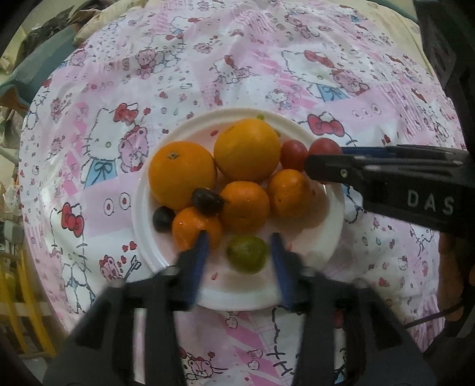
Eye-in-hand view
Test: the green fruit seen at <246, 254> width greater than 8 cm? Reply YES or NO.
NO
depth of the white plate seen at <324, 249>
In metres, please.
~0.135 m
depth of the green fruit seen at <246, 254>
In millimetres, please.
~134 mm
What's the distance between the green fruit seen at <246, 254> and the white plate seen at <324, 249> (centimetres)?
~6.5 cm
